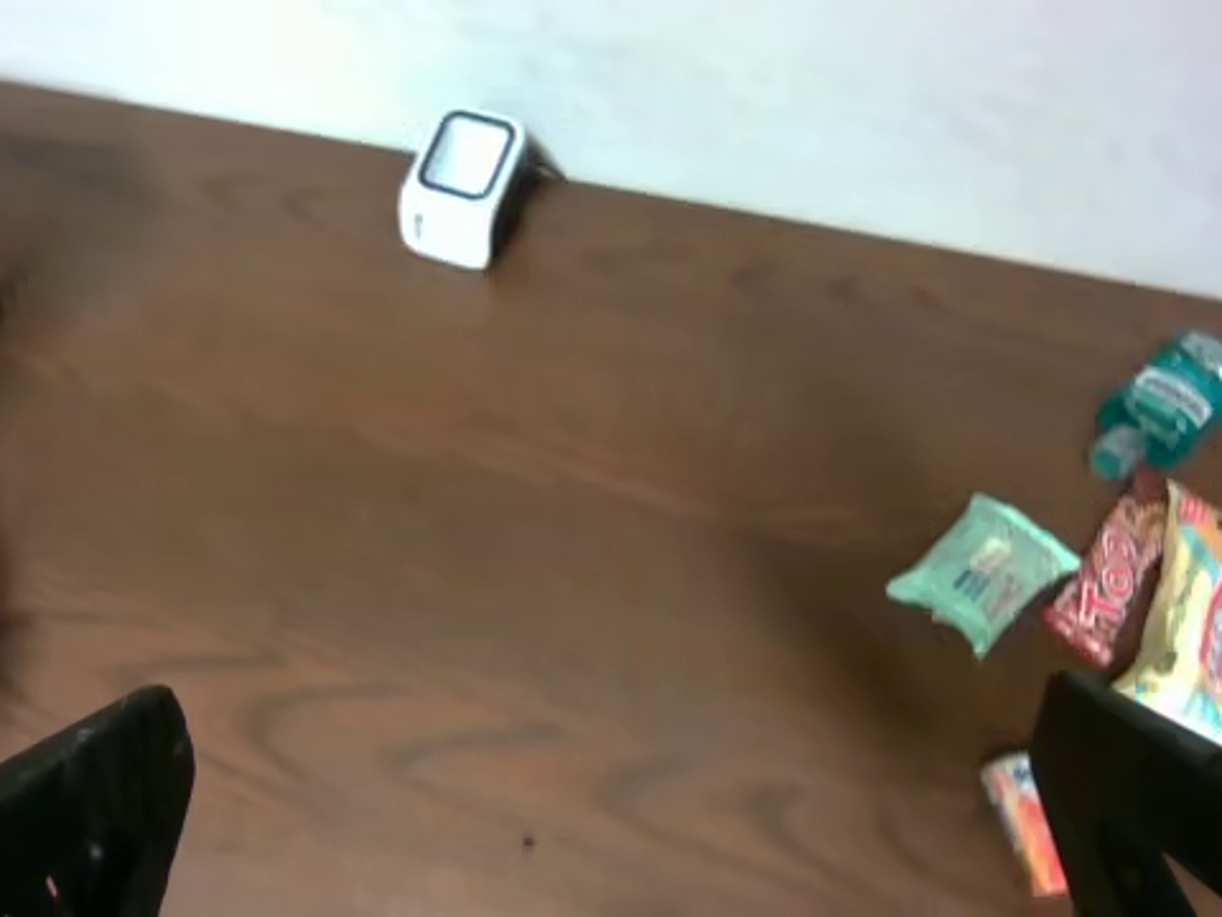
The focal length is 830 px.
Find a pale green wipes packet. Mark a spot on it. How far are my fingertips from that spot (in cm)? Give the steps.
Where the fingertips would meet: at (596, 758), depth ≈ 9.5 cm
Pale green wipes packet: at (999, 559), depth ≈ 58.7 cm
Ahead = object depth - fingertip depth = 58.7 - 9.5 = 49.2 cm
Right of the fingertips ≈ 28.6 cm
Down from the fingertips ≈ 3.9 cm
Straight-line distance = √(ahead² + right² + down²) = √(49.2² + 28.6² + 3.9²) = 57.0 cm
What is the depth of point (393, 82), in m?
0.79
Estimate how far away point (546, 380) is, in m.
0.70
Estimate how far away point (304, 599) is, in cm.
58.6
